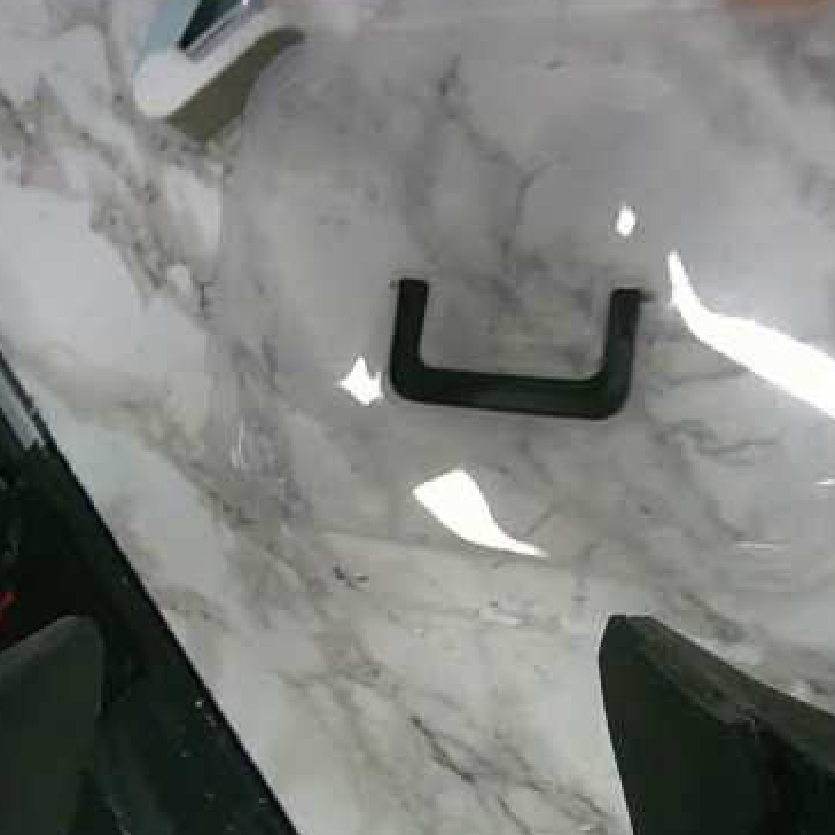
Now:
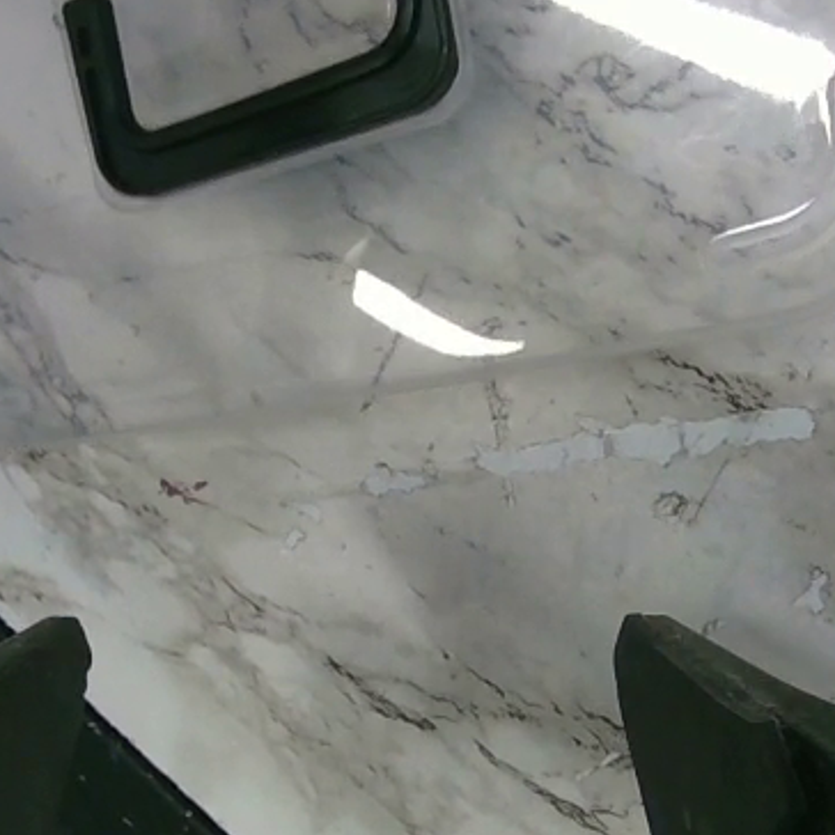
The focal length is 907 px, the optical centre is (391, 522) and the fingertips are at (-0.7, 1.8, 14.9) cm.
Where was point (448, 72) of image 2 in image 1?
[620, 411]
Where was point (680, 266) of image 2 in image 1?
[711, 548]
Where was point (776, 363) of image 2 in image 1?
[750, 618]
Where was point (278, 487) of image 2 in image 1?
[418, 597]
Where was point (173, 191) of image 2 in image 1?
[430, 409]
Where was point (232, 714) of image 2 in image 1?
[328, 737]
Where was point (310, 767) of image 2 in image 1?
[374, 787]
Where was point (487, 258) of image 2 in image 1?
[601, 505]
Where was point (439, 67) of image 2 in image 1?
[617, 409]
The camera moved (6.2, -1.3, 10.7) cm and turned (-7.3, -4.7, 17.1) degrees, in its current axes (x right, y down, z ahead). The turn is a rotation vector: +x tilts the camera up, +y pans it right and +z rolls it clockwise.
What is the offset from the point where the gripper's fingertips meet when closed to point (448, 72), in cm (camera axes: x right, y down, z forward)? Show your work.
In image 1: (620, 411)
Lens distortion: small
Without the rotation = (620, 411) rotated by (7.3, 4.7, -17.1) degrees = (645, 211)
Disparity in x = 645 - 448 = 197 px
Pixels from centre = 645 - 391 = 254 px
Depth = (focal length * move right - pixels from centre * move ahead) / disparity = (907 * 6.2 - 254 * 10.7) / 197 = (5623.4 - 2717.8) / 197 = 2905.6 / 197 = 14.7 cm
Right of the camera = (x - centre x) * depth / focal length = (448 - 391) * 14.7 / 907 = 0.9 cm
Down from the camera = (y - centre y) * depth / focal length = (72 - 522) * 14.7 / 907 = -7.3 cm
Offset = (right, down, depth) - fingertips = (0.9, -7.3, 14.7) - (-0.7, 1.8, 14.9) = (1.6, -9.1, -0.2) cm
Between the fingers? no
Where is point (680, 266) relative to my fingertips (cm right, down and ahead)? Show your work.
In image 1: (711, 548)
Lens distortion: small
Without the rotation = (711, 548) rotated by (7.3, 4.7, -17.1) degrees = (776, 321)
Disparity in x = 776 - 680 = 96 px
Pixels from centre = 776 - 391 = 385 px
Depth = (focal length * move right - pixels from centre * move ahead) / disparity = (907 * 6.2 - 385 * 10.7) / 96 = (5623.4 - 4119.5) / 96 = 1503.9 / 96 = 15.7 cm
Right of the camera = (x - centre x) * depth / focal length = (680 - 391) * 15.7 / 907 = 5.0 cm
Down from the camera = (y - centre y) * depth / focal length = (266 - 522) * 15.7 / 907 = -4.4 cm
Offset = (right, down, depth) - fingertips = (5.0, -4.4, 15.7) - (-0.7, 1.8, 14.9) = (5.7, -6.2, 0.8) cm
Between the fingers? no
